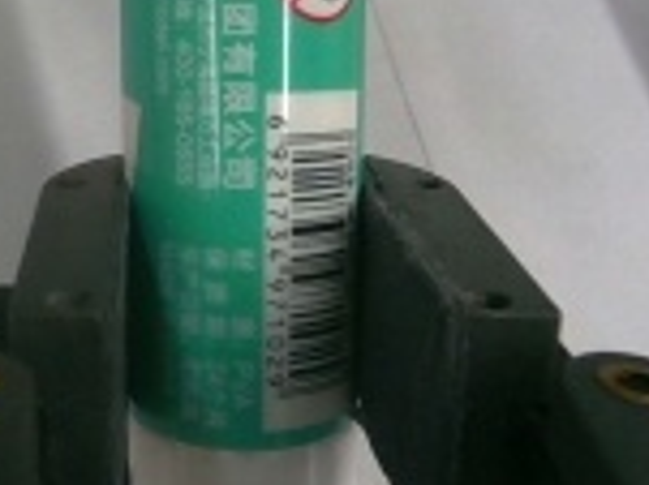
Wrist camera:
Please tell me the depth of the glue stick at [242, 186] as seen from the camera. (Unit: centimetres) 8.0 centimetres
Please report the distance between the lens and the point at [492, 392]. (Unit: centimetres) 7.4 centimetres
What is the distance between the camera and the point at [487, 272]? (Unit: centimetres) 7.8 centimetres
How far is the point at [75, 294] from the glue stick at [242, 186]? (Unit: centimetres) 1.8 centimetres
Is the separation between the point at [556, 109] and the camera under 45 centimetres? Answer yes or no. yes
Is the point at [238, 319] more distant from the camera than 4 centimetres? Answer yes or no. yes
